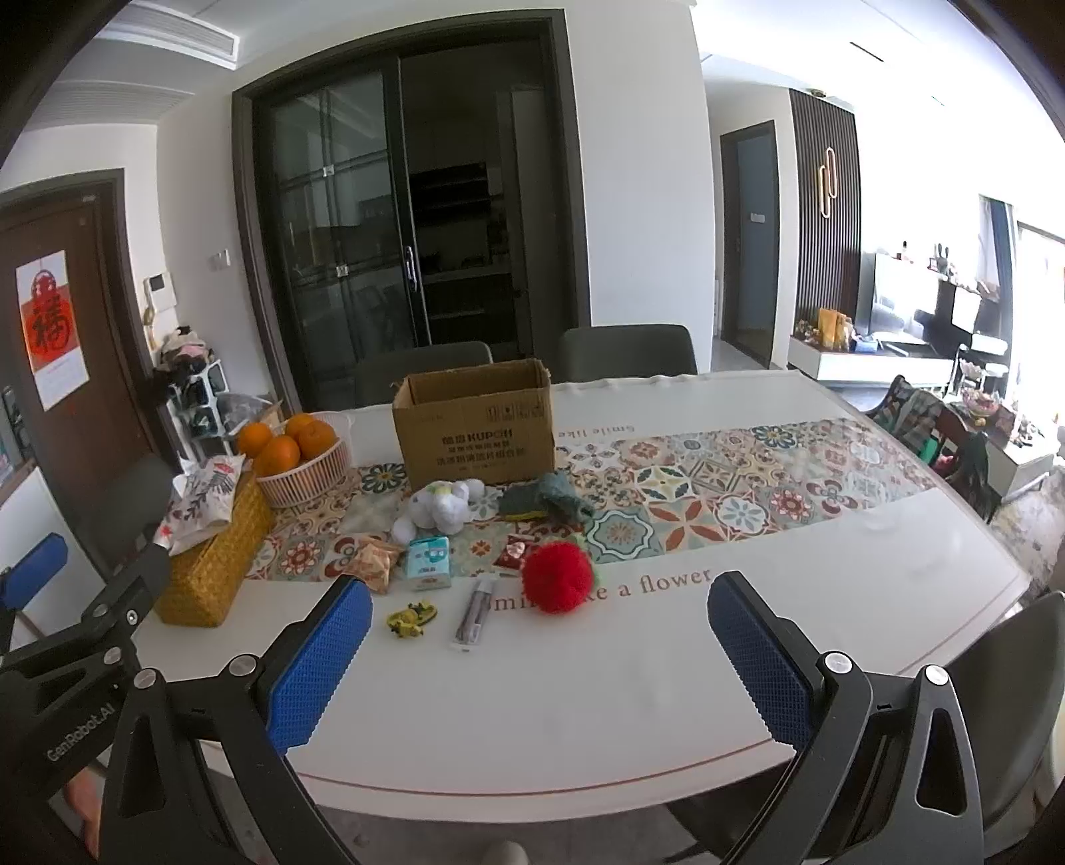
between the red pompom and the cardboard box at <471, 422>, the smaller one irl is the red pompom.
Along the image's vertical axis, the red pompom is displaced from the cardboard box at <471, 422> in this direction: down.
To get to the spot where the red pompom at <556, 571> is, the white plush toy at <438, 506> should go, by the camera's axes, 148 millimeters to the right, 57 millimeters down and 97 millimeters back.
